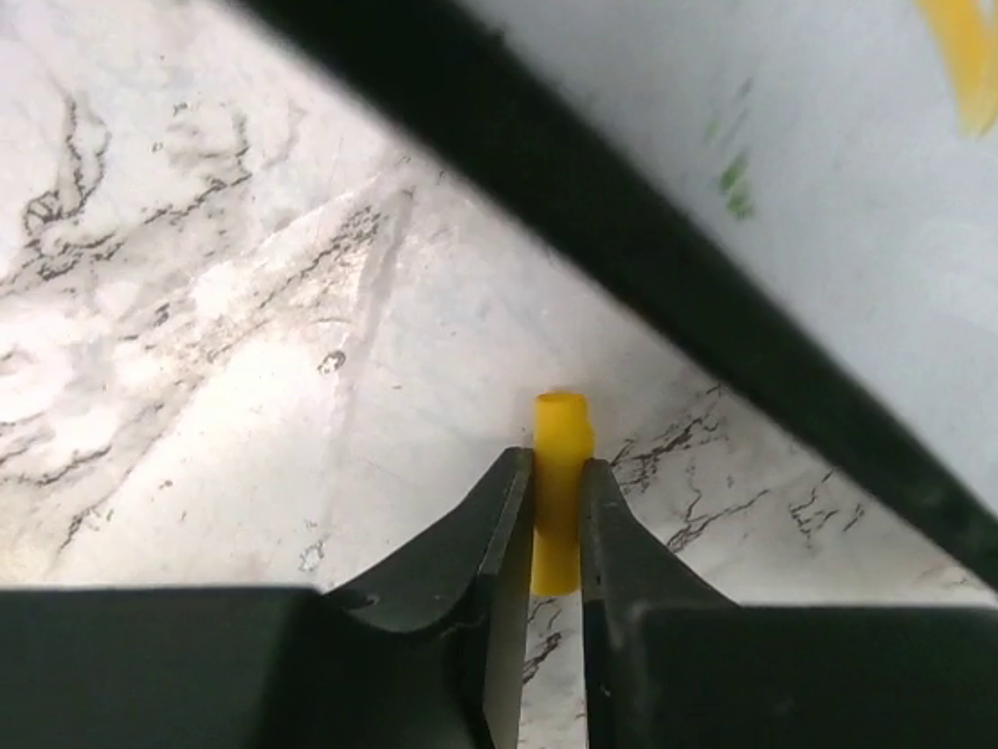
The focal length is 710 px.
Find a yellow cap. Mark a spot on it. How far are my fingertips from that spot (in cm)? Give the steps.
Where the fingertips would meet: at (550, 477), depth ≈ 14.9 cm
Yellow cap: at (562, 443), depth ≈ 14.9 cm
Ahead = object depth - fingertip depth = 14.9 - 14.9 = 0.0 cm
Right of the fingertips ≈ 0.3 cm
Down from the fingertips ≈ -0.7 cm
Straight-line distance = √(ahead² + right² + down²) = √(0.0² + 0.3² + (-0.7)²) = 0.8 cm
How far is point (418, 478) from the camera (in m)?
0.153
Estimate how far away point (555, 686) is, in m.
0.164
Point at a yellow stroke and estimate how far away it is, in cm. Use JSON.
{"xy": [982, 51], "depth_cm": 14.8}
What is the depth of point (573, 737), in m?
0.167
